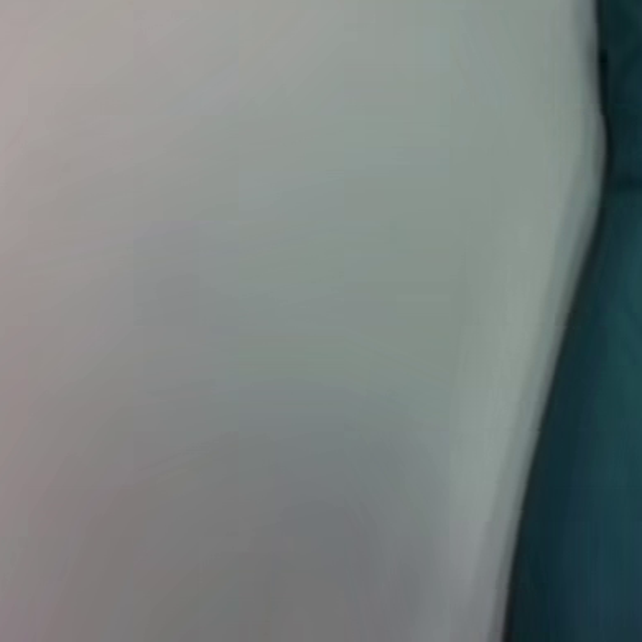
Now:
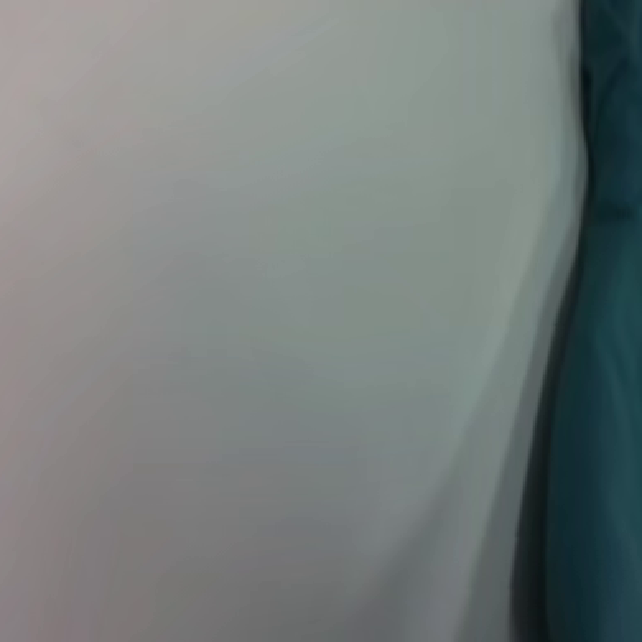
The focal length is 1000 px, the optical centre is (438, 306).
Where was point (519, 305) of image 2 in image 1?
[547, 265]
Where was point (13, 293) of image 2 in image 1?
[122, 220]
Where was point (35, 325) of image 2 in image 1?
[140, 249]
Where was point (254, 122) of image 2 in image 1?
[315, 84]
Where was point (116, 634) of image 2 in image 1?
[213, 521]
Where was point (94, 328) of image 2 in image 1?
[188, 256]
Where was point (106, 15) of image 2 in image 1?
out of view
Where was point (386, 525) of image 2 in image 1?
[435, 452]
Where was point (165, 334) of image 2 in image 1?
[246, 266]
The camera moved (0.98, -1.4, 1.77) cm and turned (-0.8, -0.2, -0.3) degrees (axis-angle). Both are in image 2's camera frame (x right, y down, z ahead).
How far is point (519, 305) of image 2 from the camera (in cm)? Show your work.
In image 1: (547, 265)
Lens distortion: small
Corrected for the turn = (547, 265) rotated by (0.8, 0.2, 0.3) degrees = (551, 252)
Shift in y = 252 - 305 = -53 px
Pixels from centre = 252 - 306 = -54 px
Depth = (focal length * move down - pixels from centre * move ahead) / shift = (1000 * (-1.4) - (-54) * 1.77) / (-53) = (-1400 - (-95.58)) / (-53) = -1304.42 / (-53) = 24.6 cm
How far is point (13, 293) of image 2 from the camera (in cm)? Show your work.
In image 1: (122, 220)
Lens distortion: small
Corrected for the turn = (122, 220) rotated by (0.8, 0.2, 0.3) degrees = (126, 204)
Shift in x = 126 - 13 = 113 px
Pixels from centre = 126 - 438 = -312 px
Depth = (focal length * move right - pixels from centre * move ahead) / shift = (1000 * 0.98 - (-312) * 1.77) / 113 = (980 - (-552.24)) / 113 = 1532.24 / 113 = 13.6 cm
